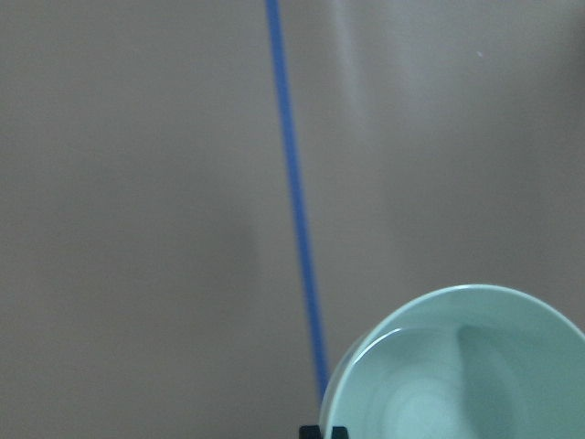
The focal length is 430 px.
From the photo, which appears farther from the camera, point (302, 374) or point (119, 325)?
point (302, 374)

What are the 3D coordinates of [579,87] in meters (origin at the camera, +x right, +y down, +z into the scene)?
(0.290, -0.136, 0.426)

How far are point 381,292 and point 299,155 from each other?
12.5 centimetres

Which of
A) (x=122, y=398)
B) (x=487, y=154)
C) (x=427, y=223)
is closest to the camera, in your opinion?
(x=122, y=398)

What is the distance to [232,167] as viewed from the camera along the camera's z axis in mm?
307

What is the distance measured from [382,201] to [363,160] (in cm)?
3.7

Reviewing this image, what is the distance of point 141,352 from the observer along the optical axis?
0.908ft

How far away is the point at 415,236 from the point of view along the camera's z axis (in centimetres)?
34.9

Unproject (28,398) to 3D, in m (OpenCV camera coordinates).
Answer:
(-0.158, 0.106, 0.254)

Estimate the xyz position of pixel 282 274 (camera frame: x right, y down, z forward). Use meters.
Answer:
(-0.007, 0.038, 0.309)

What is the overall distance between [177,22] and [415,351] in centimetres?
26.9

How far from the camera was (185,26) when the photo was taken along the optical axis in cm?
30.6

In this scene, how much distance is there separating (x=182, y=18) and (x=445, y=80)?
22.8 centimetres

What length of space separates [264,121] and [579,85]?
335 mm

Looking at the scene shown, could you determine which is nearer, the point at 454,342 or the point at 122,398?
the point at 454,342

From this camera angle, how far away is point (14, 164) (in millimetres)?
265

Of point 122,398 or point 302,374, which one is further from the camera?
point 302,374

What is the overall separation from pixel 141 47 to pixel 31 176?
4.52 inches

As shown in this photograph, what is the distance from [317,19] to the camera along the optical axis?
0.345 metres

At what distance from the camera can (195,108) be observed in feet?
0.993

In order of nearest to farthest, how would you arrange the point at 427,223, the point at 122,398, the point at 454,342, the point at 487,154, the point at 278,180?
the point at 454,342 < the point at 122,398 < the point at 278,180 < the point at 427,223 < the point at 487,154

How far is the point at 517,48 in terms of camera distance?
0.408m

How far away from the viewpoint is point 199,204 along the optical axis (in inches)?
11.65
